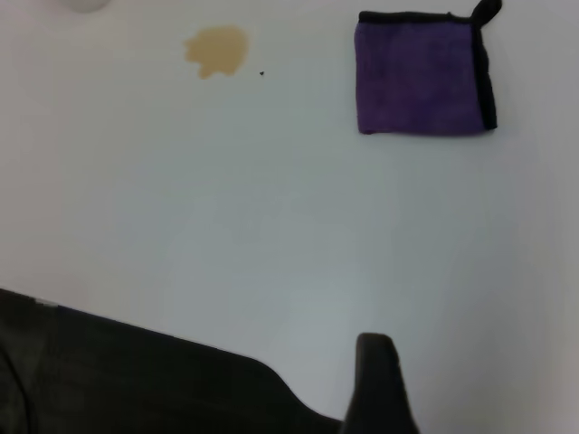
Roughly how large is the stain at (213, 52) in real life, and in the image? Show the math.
Actual size ≈ 5.8 cm
Opposite edges: (185, 56), (248, 48)
Apparent size = sqrt((248 - 185)^2 + (56 - 48)^2) = 64 px
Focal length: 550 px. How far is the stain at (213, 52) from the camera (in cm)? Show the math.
Depth = focal length * actual size / apparent size = 550 * 5.8 / 64 = 49.8 cm
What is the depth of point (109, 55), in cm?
51.3
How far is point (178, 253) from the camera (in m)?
0.455
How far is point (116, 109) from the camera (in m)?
0.497
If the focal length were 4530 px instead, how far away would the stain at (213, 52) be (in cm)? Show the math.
Depth = focal length * actual size / apparent size = 4530 * 5.8 / 64 = 410.5 cm
